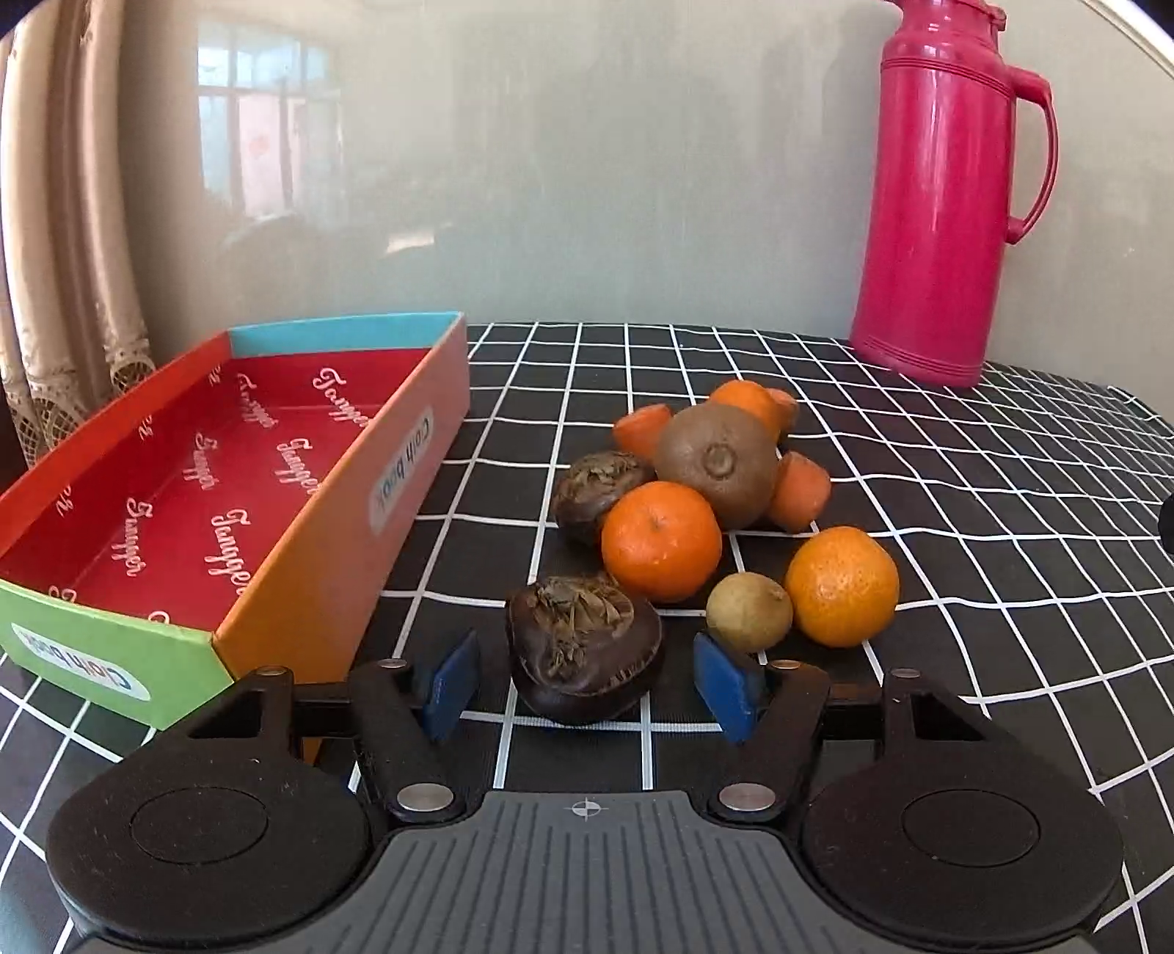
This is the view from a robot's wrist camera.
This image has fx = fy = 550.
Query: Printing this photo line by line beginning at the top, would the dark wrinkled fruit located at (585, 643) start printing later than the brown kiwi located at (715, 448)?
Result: yes
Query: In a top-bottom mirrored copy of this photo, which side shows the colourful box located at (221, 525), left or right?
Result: left
